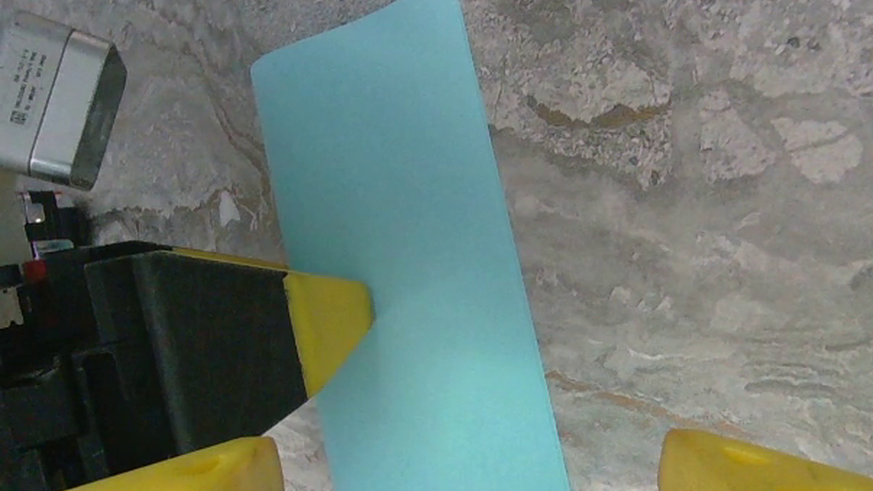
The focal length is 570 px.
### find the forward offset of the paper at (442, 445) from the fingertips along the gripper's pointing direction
3.1 in.

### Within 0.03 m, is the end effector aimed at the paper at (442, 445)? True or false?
False.

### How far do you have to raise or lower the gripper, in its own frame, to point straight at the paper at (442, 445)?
Down: 2.9 in.

